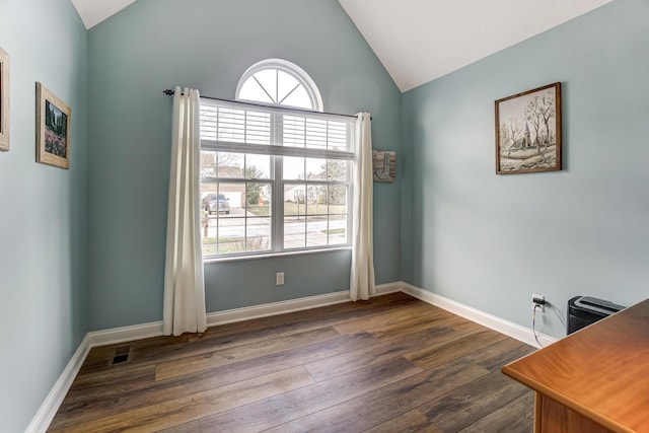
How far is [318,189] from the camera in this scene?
3.47 metres

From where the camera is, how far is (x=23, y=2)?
4.74 ft

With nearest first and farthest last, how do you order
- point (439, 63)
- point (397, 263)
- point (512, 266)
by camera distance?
1. point (512, 266)
2. point (439, 63)
3. point (397, 263)

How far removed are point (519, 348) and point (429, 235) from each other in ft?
4.66

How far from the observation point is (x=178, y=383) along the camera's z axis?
2.01 metres

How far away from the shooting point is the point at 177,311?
2650 millimetres

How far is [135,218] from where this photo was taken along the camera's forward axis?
259cm

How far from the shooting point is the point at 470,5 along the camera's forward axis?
2.63 m

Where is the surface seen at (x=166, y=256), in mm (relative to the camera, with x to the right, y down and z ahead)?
(-1338, 336, 2600)

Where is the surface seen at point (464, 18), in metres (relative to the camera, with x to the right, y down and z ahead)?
(1.26, -1.77, 2.75)

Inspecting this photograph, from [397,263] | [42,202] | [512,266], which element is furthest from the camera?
[397,263]

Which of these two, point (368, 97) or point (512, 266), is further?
point (368, 97)

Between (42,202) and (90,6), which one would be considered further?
(90,6)

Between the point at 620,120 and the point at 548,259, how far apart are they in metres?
1.10

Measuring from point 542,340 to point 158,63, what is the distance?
3.94 metres

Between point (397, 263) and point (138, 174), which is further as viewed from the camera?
point (397, 263)

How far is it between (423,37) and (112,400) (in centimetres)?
395

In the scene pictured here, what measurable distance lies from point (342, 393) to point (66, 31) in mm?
2911

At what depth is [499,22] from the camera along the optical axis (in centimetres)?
260

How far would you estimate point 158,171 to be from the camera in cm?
265

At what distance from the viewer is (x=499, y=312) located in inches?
112

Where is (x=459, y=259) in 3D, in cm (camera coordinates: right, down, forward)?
(142, 45, 322)

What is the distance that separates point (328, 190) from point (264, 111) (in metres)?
1.09
